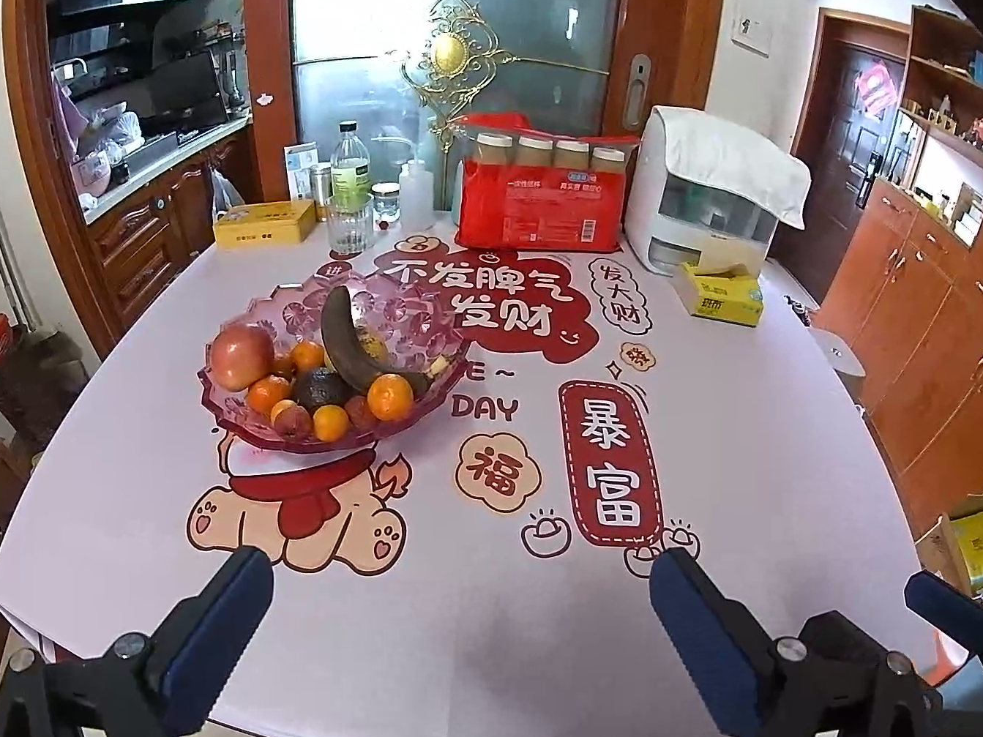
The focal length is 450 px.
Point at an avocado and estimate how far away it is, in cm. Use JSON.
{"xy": [320, 386], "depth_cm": 40.8}
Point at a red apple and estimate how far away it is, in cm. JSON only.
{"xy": [241, 357], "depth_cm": 38.4}
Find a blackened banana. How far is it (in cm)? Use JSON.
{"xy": [342, 344], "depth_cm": 40.5}
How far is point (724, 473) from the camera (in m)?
0.428
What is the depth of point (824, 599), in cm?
32.2
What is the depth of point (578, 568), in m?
0.358
